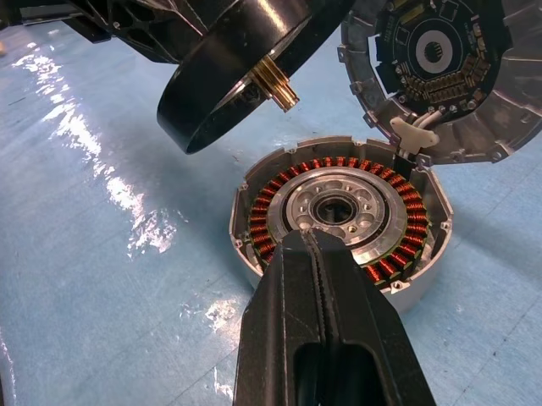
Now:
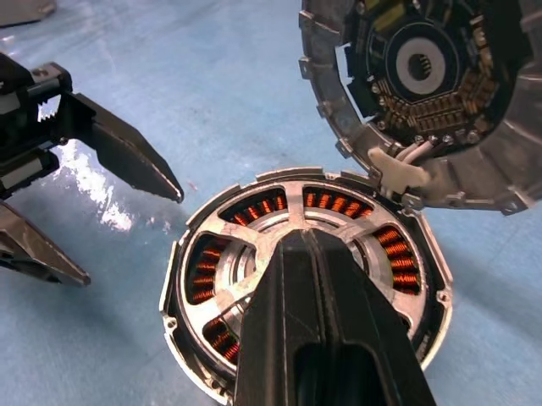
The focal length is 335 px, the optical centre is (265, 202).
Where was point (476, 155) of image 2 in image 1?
[473, 118]
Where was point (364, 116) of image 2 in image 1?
[388, 92]
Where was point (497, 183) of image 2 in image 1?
[488, 139]
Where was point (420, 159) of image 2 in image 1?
[431, 125]
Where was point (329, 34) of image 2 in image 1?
[364, 26]
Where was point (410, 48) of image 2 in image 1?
[427, 38]
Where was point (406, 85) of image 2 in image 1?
[422, 67]
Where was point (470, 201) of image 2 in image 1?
[469, 155]
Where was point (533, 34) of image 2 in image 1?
[512, 27]
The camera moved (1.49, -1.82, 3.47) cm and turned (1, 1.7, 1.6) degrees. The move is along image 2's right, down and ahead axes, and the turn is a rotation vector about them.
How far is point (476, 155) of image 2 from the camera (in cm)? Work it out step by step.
Same point in image 1: (473, 118)
Lens distortion: small
With the camera's turn undone = (473, 118) rotated by (-1, -1.7, -1.6) degrees = (456, 120)
Parallax in y = 120 - 155 = -35 px
Pixels from centre = 120 - 202 = -82 px
Depth = (focal length · move down - pixels from centre · move ahead) / parallax = (335 · (-1.82) - (-82) · 3.47) / (-35) = (-609.7 - (-284.54)) / (-35) = -325.16 / (-35) = 9.3 cm
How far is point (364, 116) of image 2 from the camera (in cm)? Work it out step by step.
Same point in image 1: (388, 92)
Lens distortion: small
With the camera's turn undone = (388, 92) rotated by (-1, -1.7, -1.6) degrees = (373, 96)
Parallax in y = 96 - 116 = -20 px
Pixels from centre = 96 - 202 = -106 px
Depth = (focal length · move down - pixels from centre · move ahead) / parallax = (335 · (-1.82) - (-106) · 3.47) / (-20) = (-609.7 - (-367.82)) / (-20) = -241.88 / (-20) = 12.1 cm
